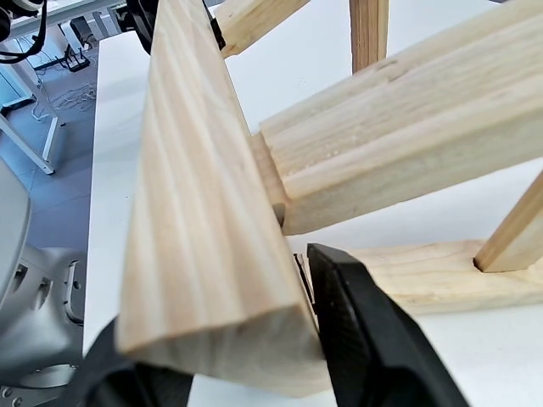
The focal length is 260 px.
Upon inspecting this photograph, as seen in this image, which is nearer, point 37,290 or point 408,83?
point 408,83

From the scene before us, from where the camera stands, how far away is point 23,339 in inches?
9.09

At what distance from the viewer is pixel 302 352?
74 millimetres

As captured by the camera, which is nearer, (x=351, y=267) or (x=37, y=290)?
(x=351, y=267)

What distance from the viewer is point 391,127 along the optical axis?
6.7cm

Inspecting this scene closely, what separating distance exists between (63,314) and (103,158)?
0.549 feet

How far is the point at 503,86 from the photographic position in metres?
0.065

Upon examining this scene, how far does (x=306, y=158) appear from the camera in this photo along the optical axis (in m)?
0.071

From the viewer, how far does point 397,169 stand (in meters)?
0.065

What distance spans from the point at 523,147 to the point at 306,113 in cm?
5.9

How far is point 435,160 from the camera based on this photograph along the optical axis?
6.6 cm

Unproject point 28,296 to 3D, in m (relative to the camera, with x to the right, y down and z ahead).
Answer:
(-0.216, 0.063, 0.231)

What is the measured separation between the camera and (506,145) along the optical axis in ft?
0.220

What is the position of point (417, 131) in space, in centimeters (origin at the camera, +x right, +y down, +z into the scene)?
(3.8, -2.4, 6.5)

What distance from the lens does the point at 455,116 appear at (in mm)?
65

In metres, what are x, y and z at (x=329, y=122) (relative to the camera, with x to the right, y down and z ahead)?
(0.018, -0.030, 0.074)

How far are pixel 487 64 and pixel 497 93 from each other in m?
0.010

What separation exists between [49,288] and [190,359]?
0.262 metres

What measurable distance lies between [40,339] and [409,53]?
0.340 metres

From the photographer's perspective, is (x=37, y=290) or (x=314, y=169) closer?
(x=314, y=169)

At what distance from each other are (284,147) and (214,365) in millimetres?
63
